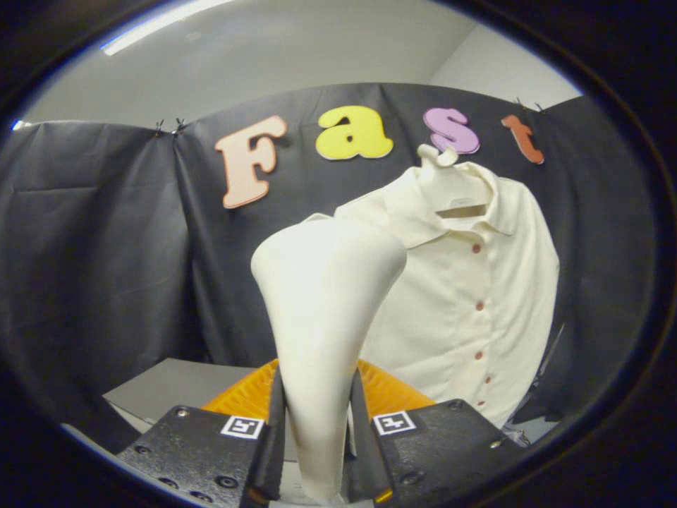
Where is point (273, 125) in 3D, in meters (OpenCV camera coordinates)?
(-0.202, -0.488, 0.630)

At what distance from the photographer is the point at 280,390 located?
0.312ft

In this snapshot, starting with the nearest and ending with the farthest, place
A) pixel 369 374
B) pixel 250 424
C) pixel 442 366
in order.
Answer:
pixel 250 424
pixel 369 374
pixel 442 366

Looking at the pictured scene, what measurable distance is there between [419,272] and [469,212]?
0.452ft

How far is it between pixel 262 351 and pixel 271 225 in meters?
0.499

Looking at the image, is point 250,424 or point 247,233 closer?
point 250,424

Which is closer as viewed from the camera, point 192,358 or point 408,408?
point 408,408

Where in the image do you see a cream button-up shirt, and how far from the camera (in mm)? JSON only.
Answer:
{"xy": [469, 296], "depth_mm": 282}

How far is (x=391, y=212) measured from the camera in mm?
312

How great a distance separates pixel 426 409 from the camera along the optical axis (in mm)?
64

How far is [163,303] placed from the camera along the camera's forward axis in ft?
1.805

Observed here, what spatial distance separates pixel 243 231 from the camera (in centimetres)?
66.9

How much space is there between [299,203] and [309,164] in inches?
5.70

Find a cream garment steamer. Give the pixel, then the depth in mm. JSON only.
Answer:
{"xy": [324, 317], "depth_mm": 112}

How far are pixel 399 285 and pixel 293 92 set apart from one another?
2.748 feet

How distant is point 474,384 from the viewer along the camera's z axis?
0.265 metres

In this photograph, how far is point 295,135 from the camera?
0.640 m

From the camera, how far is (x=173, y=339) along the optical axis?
545mm

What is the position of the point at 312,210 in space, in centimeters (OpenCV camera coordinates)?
(-7.5, -14.4, 65.4)

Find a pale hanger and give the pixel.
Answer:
(451,187)
